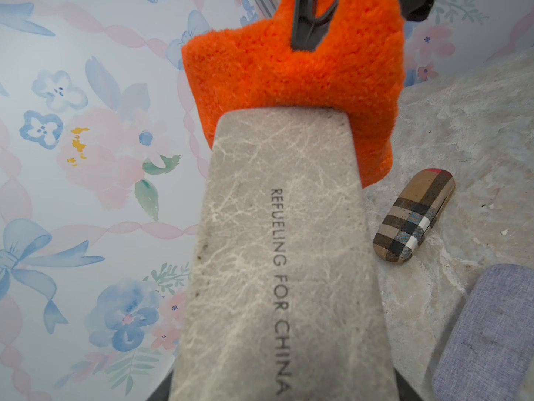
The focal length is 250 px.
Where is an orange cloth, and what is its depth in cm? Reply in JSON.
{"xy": [281, 69], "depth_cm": 11.0}
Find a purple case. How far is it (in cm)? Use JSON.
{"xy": [491, 358], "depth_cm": 23.6}
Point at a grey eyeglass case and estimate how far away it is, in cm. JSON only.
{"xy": [281, 269], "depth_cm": 8.8}
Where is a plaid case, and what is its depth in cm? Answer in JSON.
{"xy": [415, 215], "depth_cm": 36.9}
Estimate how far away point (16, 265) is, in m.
0.442
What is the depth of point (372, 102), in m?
0.107
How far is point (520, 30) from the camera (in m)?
0.491
